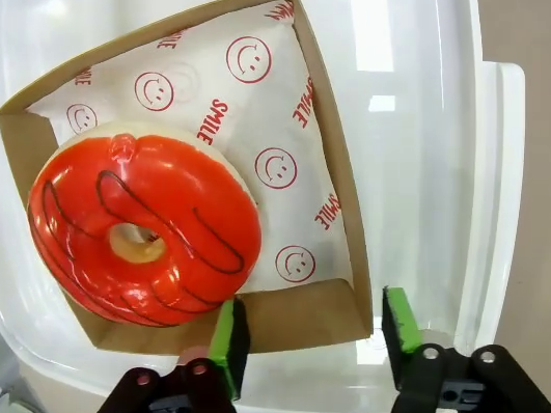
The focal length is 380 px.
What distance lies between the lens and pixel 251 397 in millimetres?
179

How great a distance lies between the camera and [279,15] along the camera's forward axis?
0.420 ft

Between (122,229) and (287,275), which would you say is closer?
(122,229)

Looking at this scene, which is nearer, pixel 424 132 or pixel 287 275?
pixel 424 132

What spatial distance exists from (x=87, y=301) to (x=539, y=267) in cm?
20.5

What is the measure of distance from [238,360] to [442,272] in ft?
0.29

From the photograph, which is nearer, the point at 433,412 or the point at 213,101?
the point at 433,412

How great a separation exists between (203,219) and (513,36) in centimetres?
14.2

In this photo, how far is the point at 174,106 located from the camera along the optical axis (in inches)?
5.73

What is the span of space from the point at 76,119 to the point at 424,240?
0.16 meters

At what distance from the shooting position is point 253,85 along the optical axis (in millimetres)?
139

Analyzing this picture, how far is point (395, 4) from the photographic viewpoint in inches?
4.65

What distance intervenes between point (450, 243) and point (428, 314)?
1.44 inches

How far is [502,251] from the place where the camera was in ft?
0.41

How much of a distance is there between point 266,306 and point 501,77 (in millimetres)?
133

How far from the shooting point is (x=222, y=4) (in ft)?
0.41

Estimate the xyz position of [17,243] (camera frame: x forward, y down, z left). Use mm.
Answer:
(199, 24, 164)

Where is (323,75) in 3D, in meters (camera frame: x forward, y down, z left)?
(0.123, -0.045, -0.016)

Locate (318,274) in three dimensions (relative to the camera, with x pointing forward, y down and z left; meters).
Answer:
(0.162, 0.030, -0.019)

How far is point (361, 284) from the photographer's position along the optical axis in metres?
0.14

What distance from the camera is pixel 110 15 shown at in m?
0.14
